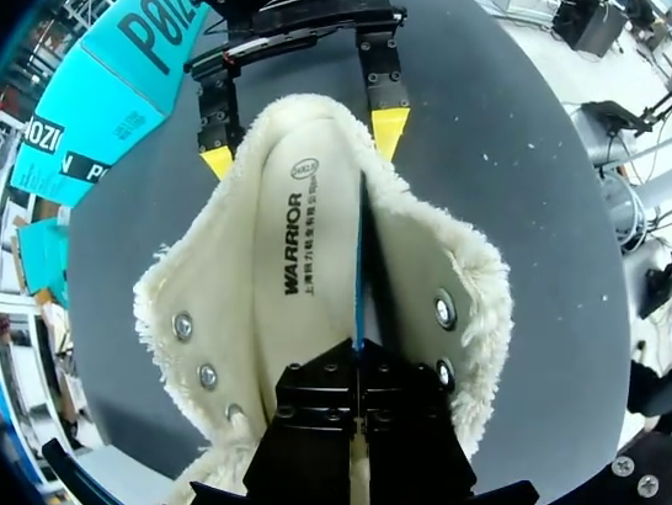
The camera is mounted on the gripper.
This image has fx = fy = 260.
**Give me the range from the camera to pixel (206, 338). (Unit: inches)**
3.0

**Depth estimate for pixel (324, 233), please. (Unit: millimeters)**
115

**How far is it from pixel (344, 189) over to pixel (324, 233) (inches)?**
0.9

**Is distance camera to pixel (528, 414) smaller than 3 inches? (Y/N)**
N.

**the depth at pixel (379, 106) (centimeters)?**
11.0

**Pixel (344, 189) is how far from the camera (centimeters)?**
11.8

